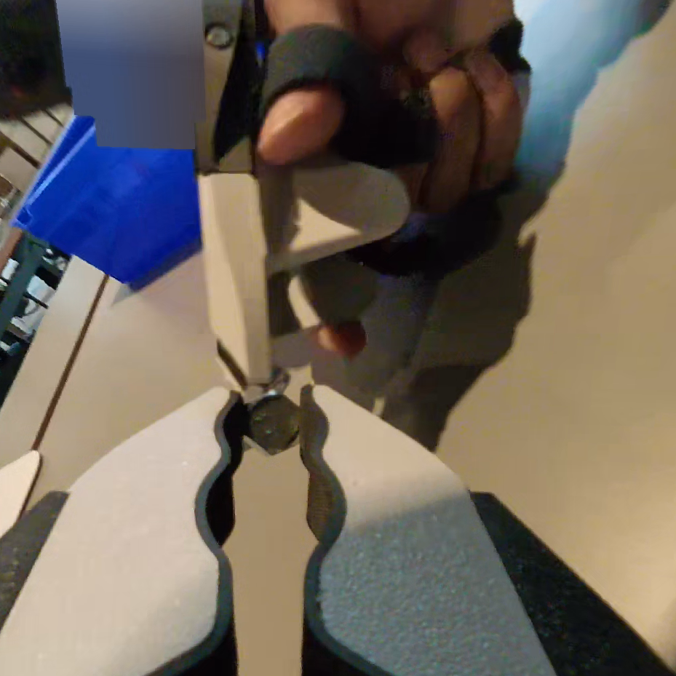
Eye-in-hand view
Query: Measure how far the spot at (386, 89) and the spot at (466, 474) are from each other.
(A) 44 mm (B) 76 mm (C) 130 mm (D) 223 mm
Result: (C)
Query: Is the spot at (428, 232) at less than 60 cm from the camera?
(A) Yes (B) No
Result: (A)
